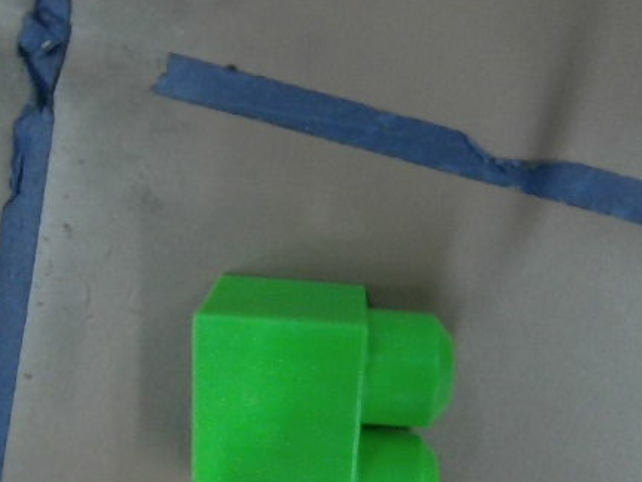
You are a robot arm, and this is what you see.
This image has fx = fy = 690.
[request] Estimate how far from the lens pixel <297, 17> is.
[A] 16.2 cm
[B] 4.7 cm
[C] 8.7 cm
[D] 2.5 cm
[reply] A
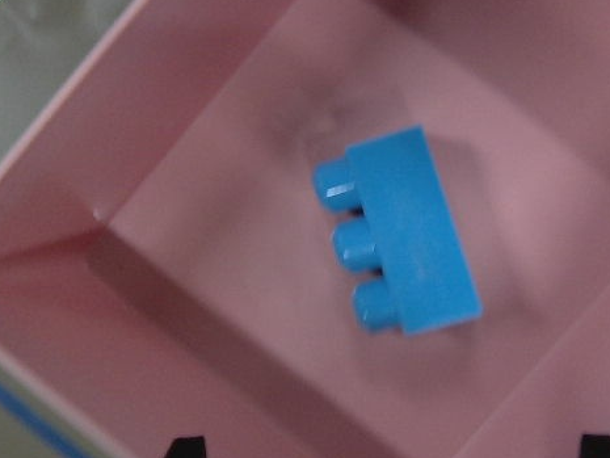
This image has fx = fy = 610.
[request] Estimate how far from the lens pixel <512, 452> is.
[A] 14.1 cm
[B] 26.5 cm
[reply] B
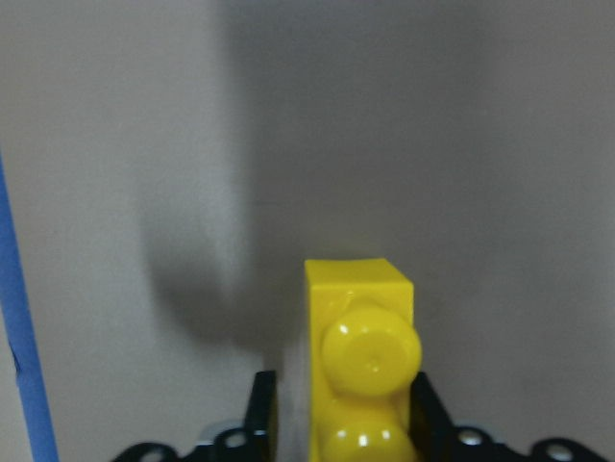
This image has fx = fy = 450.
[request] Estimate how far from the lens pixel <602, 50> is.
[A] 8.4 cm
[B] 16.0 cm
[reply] B
